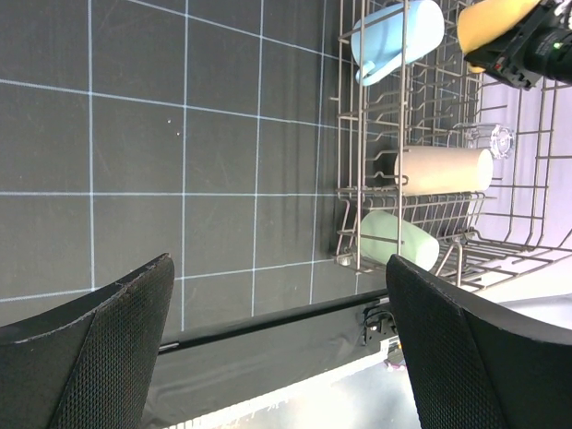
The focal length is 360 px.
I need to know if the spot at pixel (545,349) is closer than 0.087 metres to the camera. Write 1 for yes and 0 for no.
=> 1
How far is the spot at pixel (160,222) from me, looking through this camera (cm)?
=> 44.6 centimetres
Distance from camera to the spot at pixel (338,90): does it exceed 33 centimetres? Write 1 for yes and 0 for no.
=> 1
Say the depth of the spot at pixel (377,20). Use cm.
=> 46.6 centimetres
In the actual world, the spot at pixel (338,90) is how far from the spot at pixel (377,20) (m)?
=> 0.131 metres
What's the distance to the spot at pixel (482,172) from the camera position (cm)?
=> 52.4 centimetres
